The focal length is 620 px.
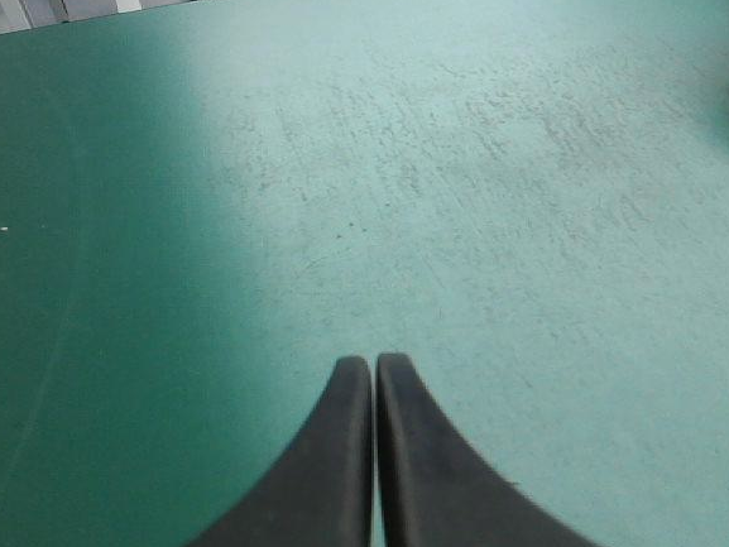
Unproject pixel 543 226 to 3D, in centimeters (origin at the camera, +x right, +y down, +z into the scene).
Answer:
(11.3, -3.0, 39.3)

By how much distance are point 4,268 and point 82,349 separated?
0.101m

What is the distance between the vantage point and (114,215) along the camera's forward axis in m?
0.436

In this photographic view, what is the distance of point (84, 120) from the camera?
527 millimetres

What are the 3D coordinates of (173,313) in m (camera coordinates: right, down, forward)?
(-0.111, 0.023, 0.368)

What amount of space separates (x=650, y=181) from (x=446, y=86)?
0.188m

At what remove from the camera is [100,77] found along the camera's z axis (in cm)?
57.9

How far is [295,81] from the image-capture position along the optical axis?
54.7 centimetres

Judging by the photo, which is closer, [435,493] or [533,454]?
[435,493]

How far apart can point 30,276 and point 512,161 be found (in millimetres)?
330

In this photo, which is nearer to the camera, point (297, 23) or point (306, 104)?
point (306, 104)

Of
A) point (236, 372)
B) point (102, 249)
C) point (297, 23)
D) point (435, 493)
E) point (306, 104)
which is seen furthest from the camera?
point (297, 23)

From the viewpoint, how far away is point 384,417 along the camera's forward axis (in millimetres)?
95

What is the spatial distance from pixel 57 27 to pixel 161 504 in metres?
0.576

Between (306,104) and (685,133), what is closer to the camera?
(685,133)

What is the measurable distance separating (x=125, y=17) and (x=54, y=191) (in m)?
0.305

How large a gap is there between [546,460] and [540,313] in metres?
0.086

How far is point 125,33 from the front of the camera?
64.1cm

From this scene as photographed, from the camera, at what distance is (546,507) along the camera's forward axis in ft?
0.902

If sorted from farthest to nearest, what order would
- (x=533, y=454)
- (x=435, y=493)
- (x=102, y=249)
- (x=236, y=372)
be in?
1. (x=102, y=249)
2. (x=236, y=372)
3. (x=533, y=454)
4. (x=435, y=493)

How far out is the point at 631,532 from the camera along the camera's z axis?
0.871 ft

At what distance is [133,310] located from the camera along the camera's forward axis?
14.68 inches

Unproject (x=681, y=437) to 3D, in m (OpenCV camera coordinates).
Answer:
(0.144, 0.074, 0.291)
